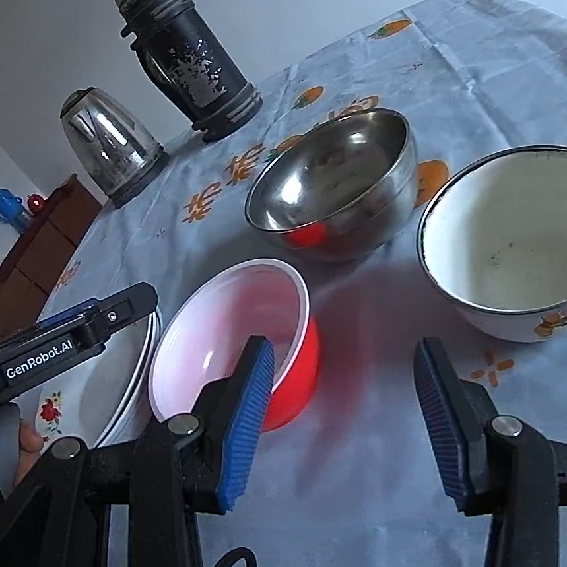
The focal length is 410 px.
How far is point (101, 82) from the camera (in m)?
1.869
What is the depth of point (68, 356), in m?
0.145
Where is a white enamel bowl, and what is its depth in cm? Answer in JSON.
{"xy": [525, 238], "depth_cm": 22.2}
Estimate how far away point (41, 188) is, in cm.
238.1
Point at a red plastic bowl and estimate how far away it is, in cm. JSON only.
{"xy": [257, 298], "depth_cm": 25.6}
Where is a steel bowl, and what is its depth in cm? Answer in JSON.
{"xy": [334, 191], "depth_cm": 30.6}
